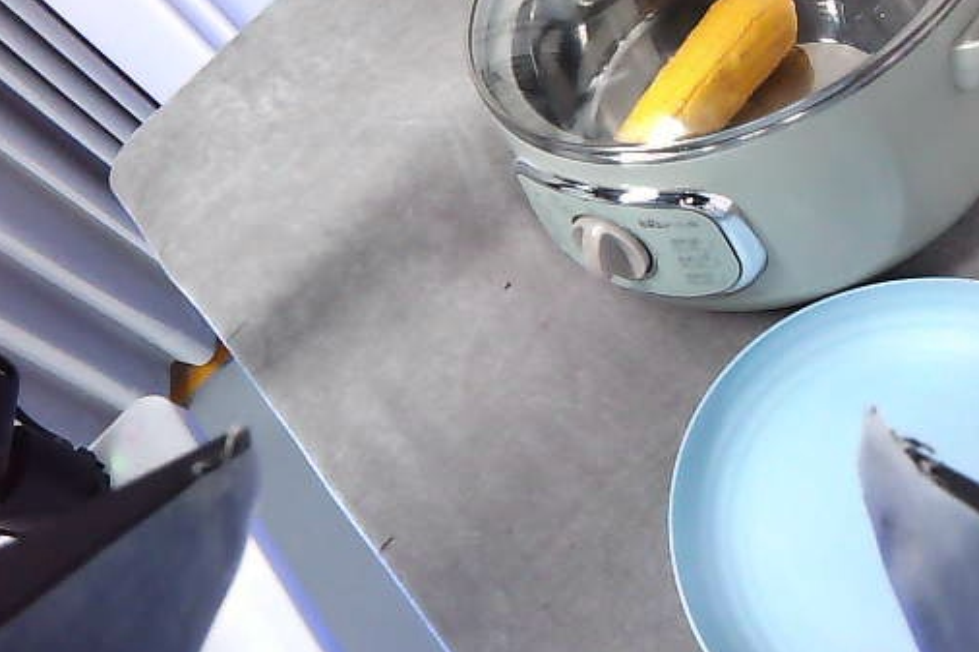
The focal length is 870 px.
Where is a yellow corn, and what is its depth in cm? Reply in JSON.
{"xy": [714, 59], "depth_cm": 42.2}
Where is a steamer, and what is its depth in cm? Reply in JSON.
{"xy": [813, 190], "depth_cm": 34.2}
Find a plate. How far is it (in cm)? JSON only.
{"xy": [803, 480], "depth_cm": 37.6}
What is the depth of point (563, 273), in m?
0.504
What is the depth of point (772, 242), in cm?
36.2
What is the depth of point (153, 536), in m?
0.100
